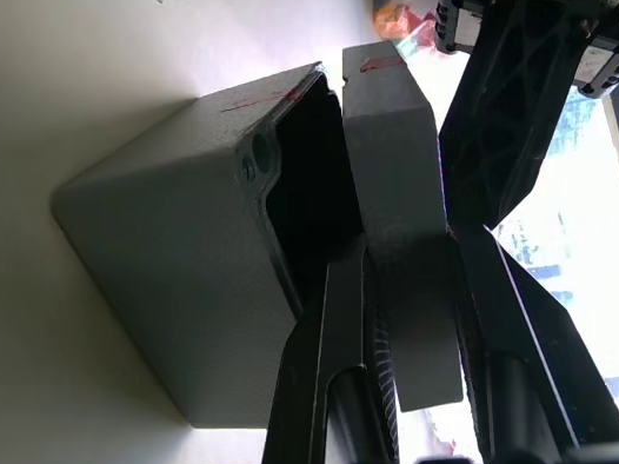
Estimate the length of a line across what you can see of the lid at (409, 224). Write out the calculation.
Real span ≈ 1.4 cm
Edge pixels: (365, 232), (445, 218)
Span in pixels = √((445 − 365)² + (232 − 218)²) = 81 px
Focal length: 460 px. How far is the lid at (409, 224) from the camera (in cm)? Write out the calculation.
Distance = focal length × real span ÷ span in pixels = 460 × 1.4 ÷ 81 = 8.0 cm
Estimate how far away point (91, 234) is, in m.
0.088
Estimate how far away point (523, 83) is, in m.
0.121
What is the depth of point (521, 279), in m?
0.072
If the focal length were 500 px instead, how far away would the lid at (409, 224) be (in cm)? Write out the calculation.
Distance = focal length × real span ÷ span in pixels = 500 × 1.4 ÷ 81 = 8.6 cm
